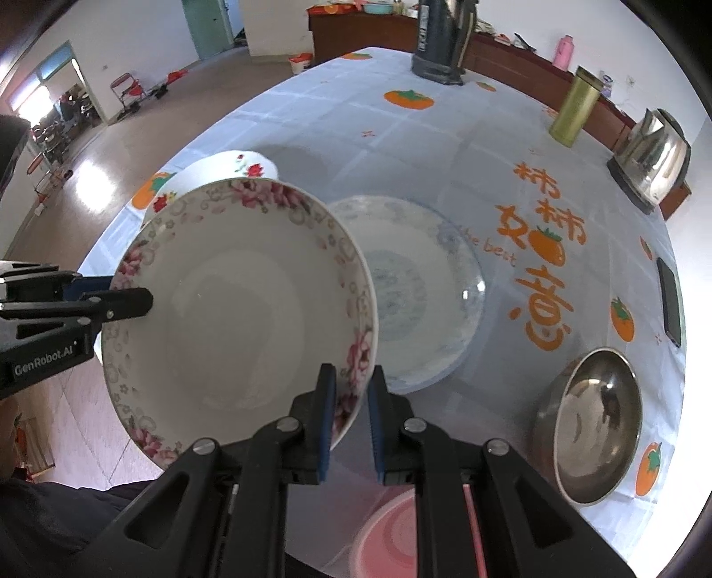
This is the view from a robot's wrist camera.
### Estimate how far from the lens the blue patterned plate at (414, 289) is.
22.5 cm

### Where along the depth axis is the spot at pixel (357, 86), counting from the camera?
39.7 cm

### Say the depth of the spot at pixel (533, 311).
21.7 cm

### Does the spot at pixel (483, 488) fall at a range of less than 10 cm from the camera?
Yes

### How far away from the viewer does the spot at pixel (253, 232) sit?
15.5 cm

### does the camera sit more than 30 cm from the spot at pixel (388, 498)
No

